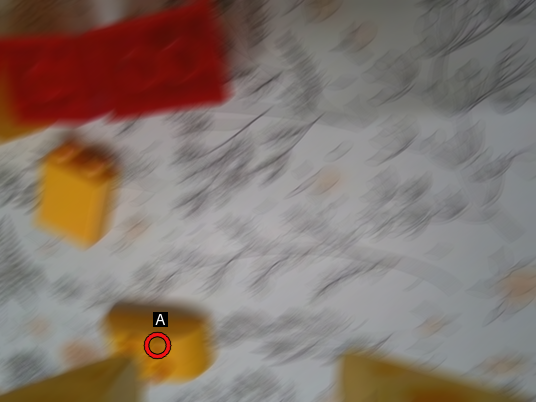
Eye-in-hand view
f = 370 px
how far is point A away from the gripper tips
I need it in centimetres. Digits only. 11.9
